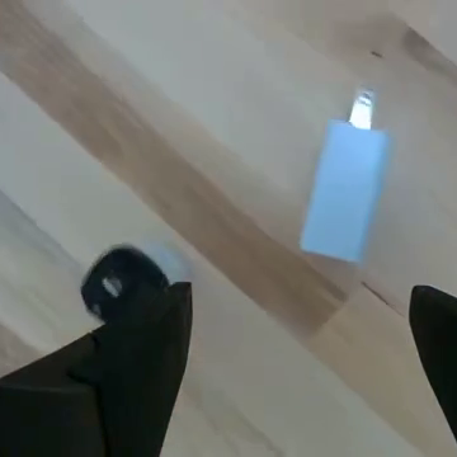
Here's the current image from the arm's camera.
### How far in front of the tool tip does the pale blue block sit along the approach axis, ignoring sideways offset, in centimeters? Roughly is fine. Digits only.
5

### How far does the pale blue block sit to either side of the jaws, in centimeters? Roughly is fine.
right 2

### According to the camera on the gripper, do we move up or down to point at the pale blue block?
up

